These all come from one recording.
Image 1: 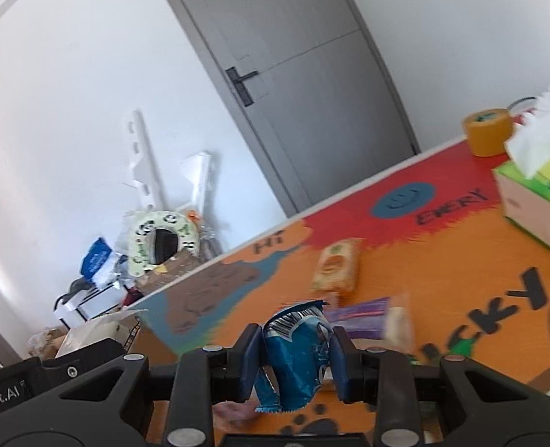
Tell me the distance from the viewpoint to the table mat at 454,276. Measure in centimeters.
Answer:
approx. 29.3 cm
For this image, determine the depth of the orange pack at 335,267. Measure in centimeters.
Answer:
approx. 36.7 cm
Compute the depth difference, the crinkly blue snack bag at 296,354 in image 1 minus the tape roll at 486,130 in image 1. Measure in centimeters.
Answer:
approx. -31.8 cm
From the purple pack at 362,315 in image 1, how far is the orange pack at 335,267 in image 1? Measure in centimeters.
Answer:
approx. 11.0 cm
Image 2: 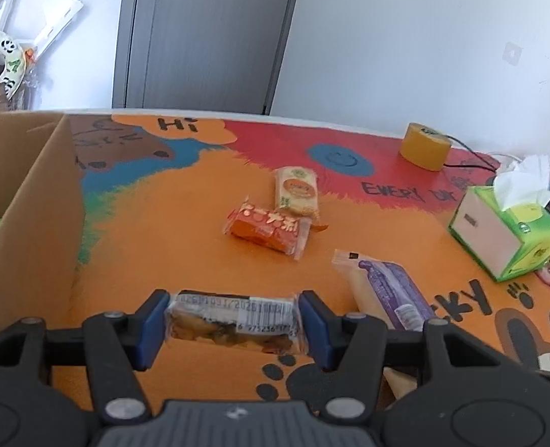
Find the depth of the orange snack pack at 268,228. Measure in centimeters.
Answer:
approx. 28.6 cm
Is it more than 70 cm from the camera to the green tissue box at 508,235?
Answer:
no
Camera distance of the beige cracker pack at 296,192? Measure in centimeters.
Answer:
approx. 33.3 cm
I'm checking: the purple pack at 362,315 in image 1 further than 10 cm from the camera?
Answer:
yes
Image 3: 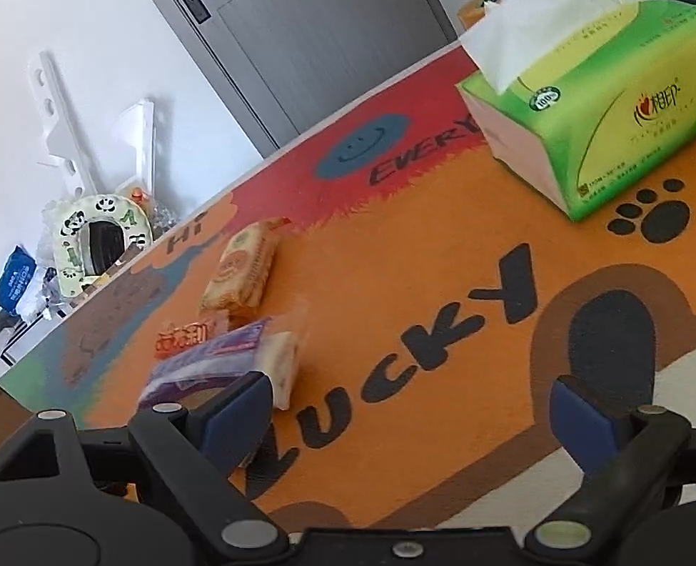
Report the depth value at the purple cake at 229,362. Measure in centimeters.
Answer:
approx. 25.2 cm
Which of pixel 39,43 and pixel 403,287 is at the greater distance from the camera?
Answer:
pixel 39,43
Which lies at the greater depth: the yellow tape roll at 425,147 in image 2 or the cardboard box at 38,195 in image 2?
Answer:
the yellow tape roll
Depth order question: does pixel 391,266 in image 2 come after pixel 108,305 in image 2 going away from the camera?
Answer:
yes
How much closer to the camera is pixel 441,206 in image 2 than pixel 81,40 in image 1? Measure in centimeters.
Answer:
118.6 cm
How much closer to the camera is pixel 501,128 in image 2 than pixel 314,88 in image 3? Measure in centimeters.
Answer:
105.4 cm
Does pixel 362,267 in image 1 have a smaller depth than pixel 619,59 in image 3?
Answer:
no
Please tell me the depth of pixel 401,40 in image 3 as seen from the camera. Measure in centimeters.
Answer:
approx. 180.1 cm
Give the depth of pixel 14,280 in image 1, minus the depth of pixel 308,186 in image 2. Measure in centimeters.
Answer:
177.0 cm
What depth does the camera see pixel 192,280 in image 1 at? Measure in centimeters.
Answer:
approx. 59.1 cm
